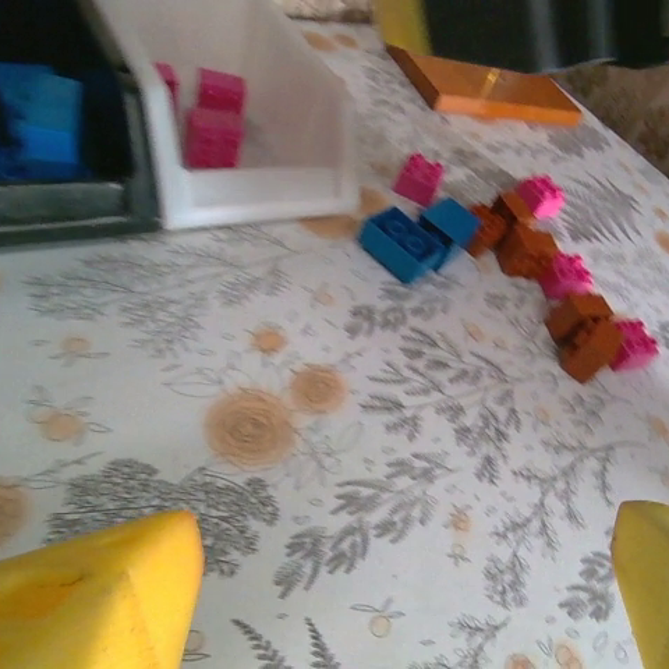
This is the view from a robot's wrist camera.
Which has the larger depth value, the pink brick at (637, 351) or the white bin at (297, 170)?
the pink brick
What's the minimum gripper opening that fits around the pink lego at (421, 174)? Give it in centimetres.
about 3.0cm
Any idea how wide the blue brick at (402, 247) is? Give it in centimetres.
about 3.7cm
When you look at this photo, can you tell me which of the two, the blue brick at (402, 247) or the pink lego at (421, 174), is positioned farther away from the camera that took it?
the pink lego
